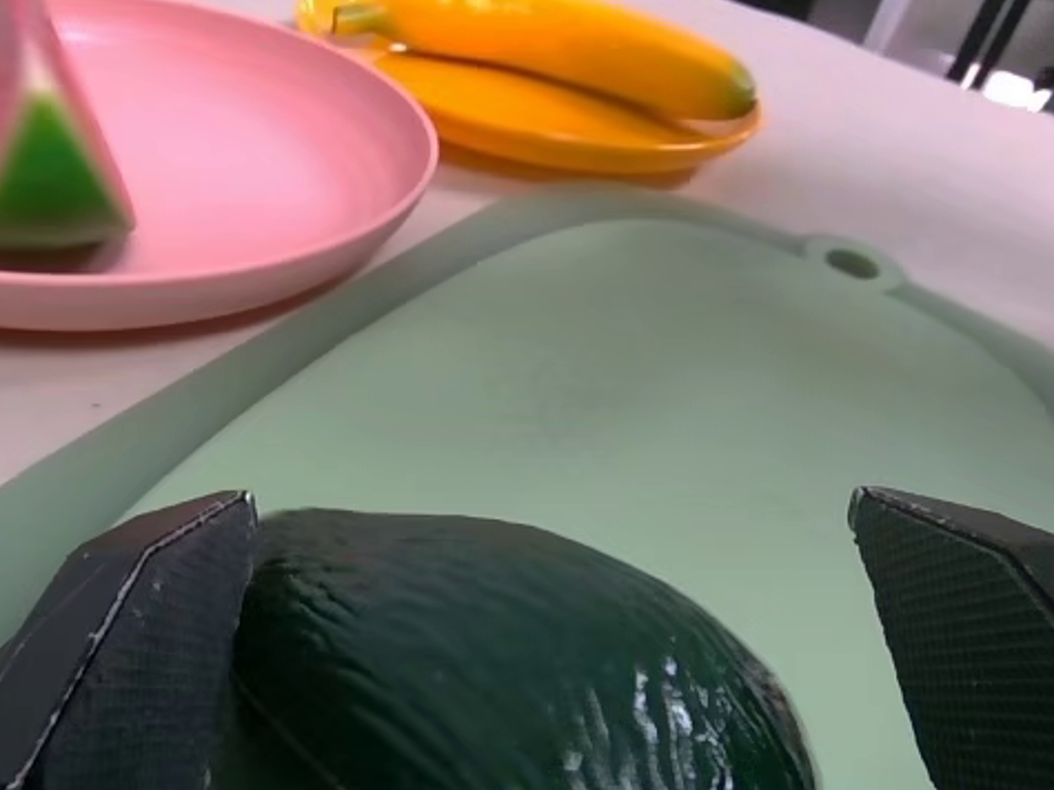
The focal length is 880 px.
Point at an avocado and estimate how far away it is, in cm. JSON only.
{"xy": [522, 760], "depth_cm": 7.2}
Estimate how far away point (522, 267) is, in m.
0.254
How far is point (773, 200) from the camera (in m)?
0.348
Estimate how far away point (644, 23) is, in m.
0.380
